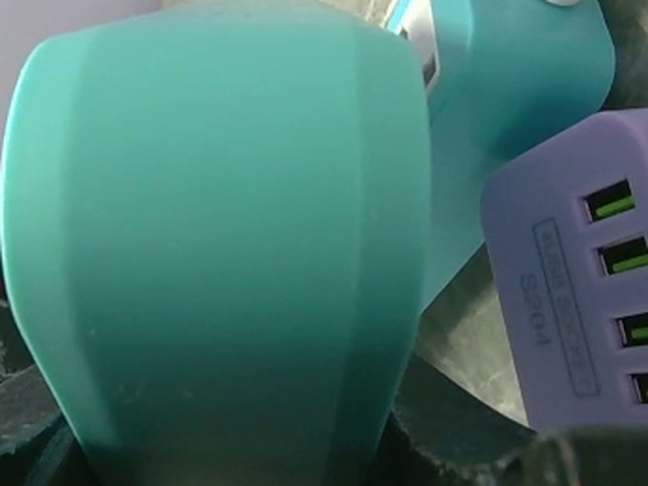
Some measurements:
distance from camera to the purple USB power strip at <615, 279>? (in m) Answer in JSON. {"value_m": 0.128}
Is it more than 0.03 meters from the camera to the turquoise power strip at <223, 316>? Answer in JSON. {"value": true}
depth of the surface at <10, 481>
(in m) Answer in JSON. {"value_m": 0.060}
Ranking the surface at <365, 217> and the surface at <475, 185> by distance from the camera, which comes out farther? Answer in JSON. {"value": "surface at <475, 185>"}
Find the real distance, not the image one, between the purple USB power strip at <615, 279> and the surface at <120, 191>. (in m) Answer in JSON. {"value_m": 0.095}
